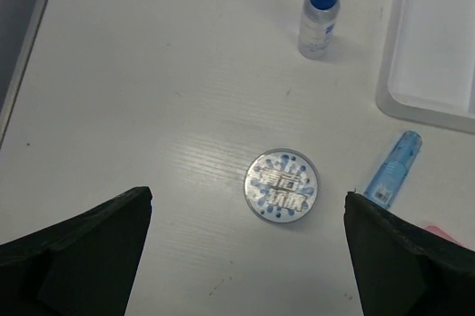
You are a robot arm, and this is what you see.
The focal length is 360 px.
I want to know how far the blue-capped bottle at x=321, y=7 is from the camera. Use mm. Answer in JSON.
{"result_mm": 288}
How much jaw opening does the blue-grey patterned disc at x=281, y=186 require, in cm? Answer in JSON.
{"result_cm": 6.0}
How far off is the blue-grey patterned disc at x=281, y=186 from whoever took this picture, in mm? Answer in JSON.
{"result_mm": 292}
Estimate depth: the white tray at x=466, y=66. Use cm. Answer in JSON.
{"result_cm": 36.8}
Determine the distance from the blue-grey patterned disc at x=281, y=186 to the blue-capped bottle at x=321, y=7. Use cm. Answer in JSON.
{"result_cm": 14.9}
